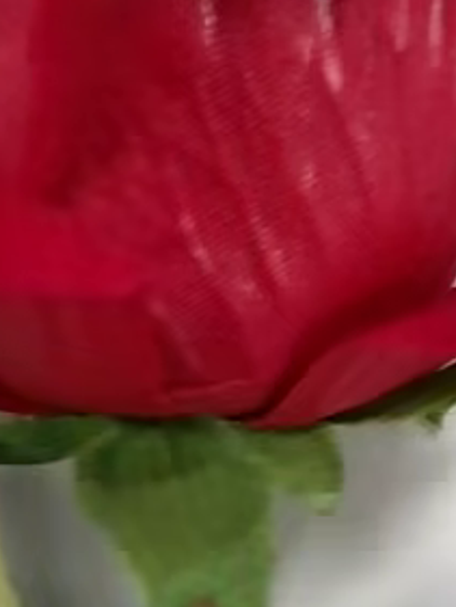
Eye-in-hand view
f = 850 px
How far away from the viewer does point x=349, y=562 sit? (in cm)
About 11.1 cm
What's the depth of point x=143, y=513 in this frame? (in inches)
About 3.9 in
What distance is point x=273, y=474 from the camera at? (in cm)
About 10.1 cm
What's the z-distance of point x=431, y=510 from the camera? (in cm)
About 11.3 cm
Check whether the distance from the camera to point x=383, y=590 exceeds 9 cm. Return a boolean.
True
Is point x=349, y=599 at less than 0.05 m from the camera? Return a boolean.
False
